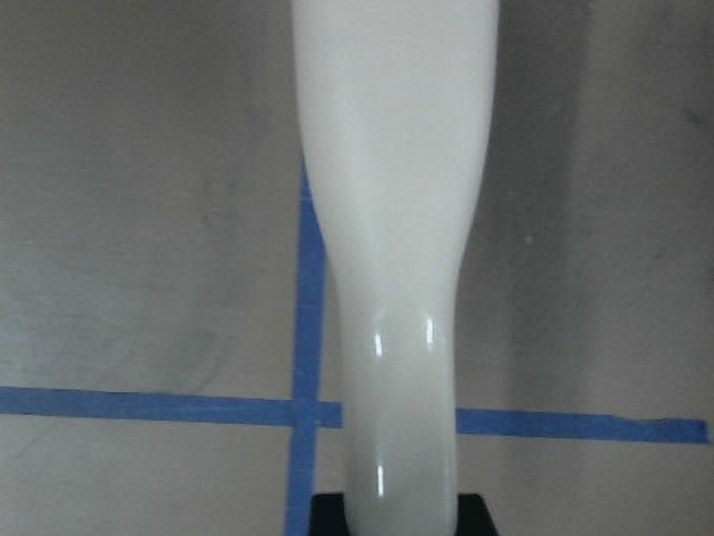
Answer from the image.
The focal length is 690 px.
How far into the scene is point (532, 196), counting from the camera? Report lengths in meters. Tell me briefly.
The range from the camera to point (532, 196) is 0.241 meters.
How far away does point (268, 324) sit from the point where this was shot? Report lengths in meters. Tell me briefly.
Point (268, 324) appears at a camera distance of 0.242 meters.
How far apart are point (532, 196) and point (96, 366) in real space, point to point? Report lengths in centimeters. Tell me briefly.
Between point (532, 196) and point (96, 366), the distance is 16.2 centimeters.
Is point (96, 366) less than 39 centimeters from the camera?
yes
